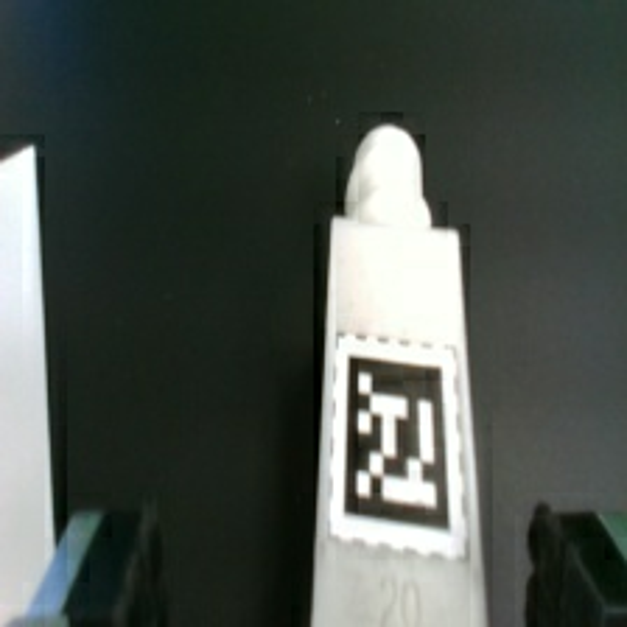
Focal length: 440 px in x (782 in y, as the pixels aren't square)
Input: Say the depth of the surface at <359, 191>. Tell me briefly.
Output: I'd estimate 122 millimeters.
Input: Estimate the camera's range to the surface at <491, 496>. Tell me briefly.
Output: About 116 millimeters.
Input: Distance, the surface at <54, 421> to the surface at <393, 79>? Tell me briefly.
Output: That's roughly 132 millimeters.
Input: So which is further, the surface at <54, 421> or the surface at <393, 79>? Tell me briefly.
Output: It would be the surface at <393, 79>.
Input: What's the distance from my viewpoint to the surface at <26, 43>? Tell me briefly.
Output: Maybe 181 millimeters.
Input: Guess how far the surface at <376, 96> is from the lens. Tell me briefly.
Output: Somewhere near 168 millimeters.
Input: Estimate the distance from the camera to the surface at <116, 323>. Tell me briefly.
Output: The depth is 135 millimeters.
